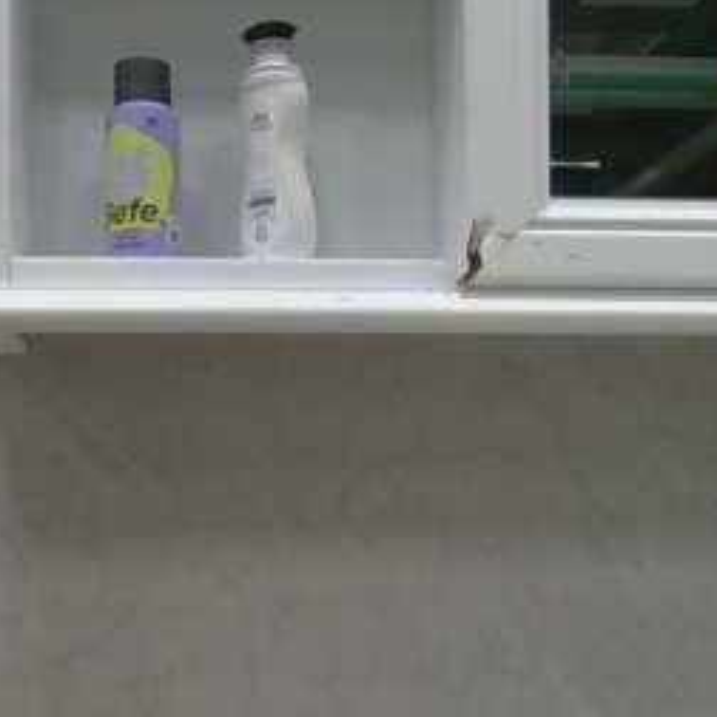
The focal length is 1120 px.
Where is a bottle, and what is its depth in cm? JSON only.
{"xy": [280, 192], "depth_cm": 65.9}
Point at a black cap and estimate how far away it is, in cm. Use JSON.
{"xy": [140, 78], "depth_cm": 65.0}
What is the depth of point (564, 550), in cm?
74.7
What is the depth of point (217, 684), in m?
0.739
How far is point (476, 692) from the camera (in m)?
0.746
